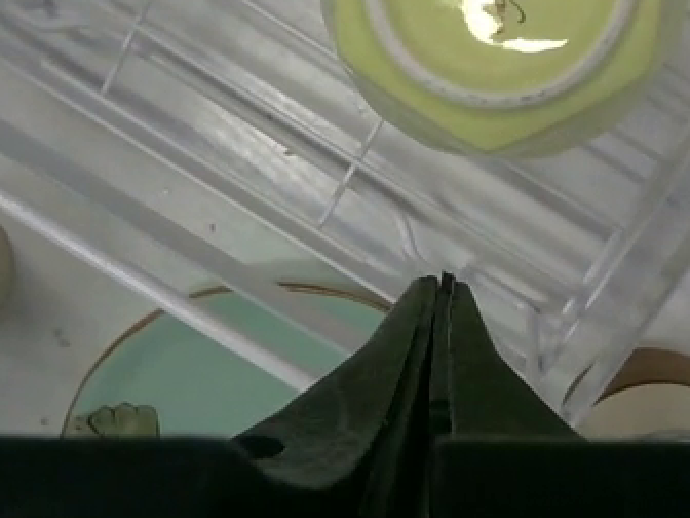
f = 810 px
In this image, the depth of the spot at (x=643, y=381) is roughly 10.8 inches.
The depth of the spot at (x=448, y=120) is 5.7 inches.
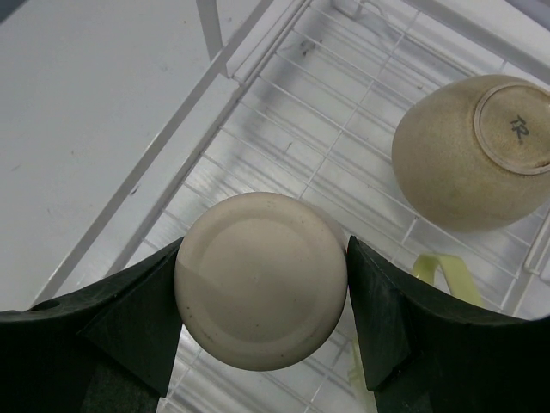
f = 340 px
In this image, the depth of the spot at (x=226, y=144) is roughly 12.3 inches.
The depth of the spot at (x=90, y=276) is 11.3 inches.
